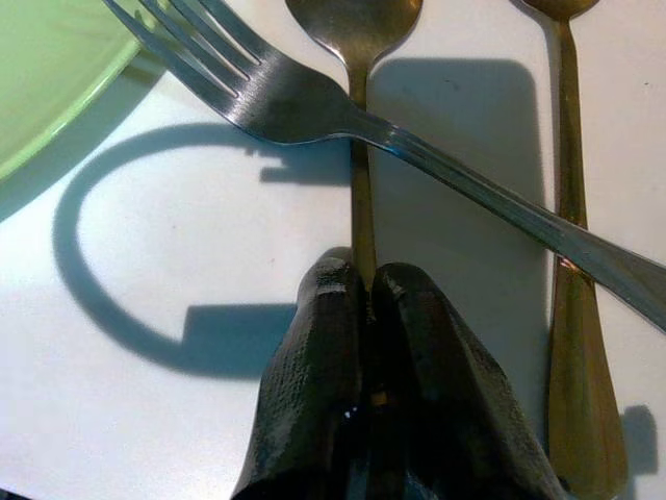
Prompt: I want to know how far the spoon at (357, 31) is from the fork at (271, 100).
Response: Somewhere around 3.4 centimeters.

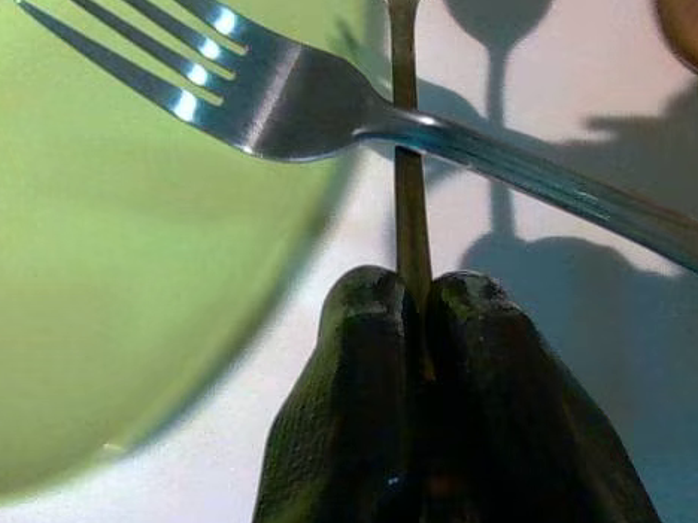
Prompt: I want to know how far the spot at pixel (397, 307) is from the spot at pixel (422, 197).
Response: Somewhere around 3.4 centimeters.

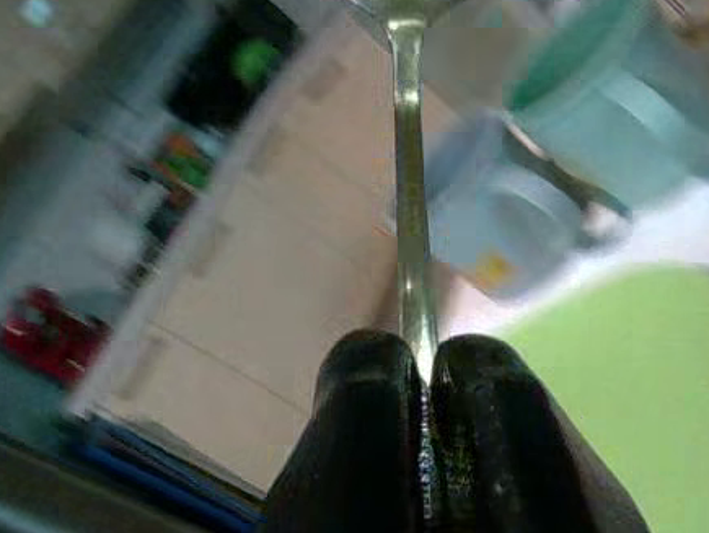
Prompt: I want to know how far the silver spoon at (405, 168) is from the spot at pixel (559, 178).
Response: Somewhere around 22.2 centimeters.

